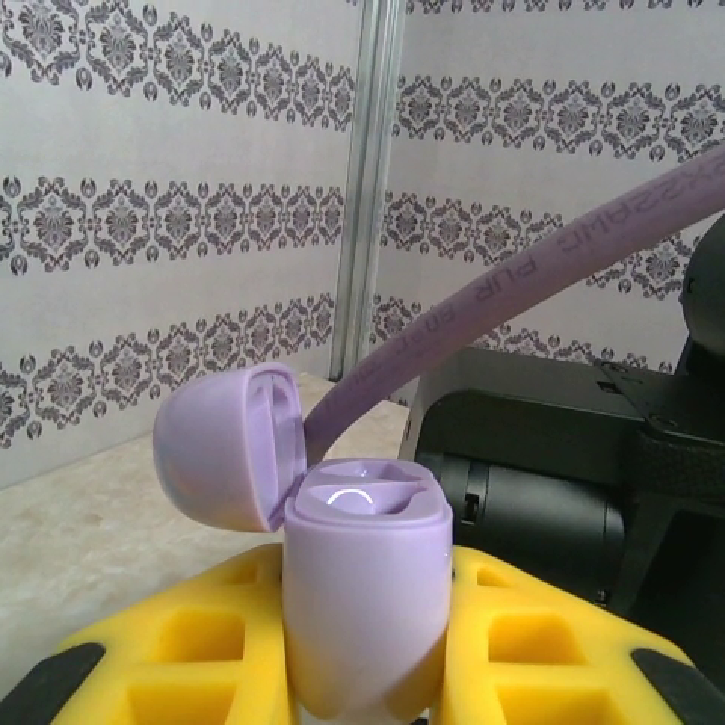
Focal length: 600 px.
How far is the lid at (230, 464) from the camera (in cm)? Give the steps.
Physical size ≈ 2.2 cm
Opposite edges: (221, 372), (237, 531)
Size in the image = √((237 - 221)² + (531 - 372)²) = 160 px
Depth = focal length × physical size / size in the image = 600 × 2.2 / 160 = 8.2 cm
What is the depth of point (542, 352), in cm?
69.0
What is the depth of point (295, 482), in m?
0.09
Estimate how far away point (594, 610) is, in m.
0.07
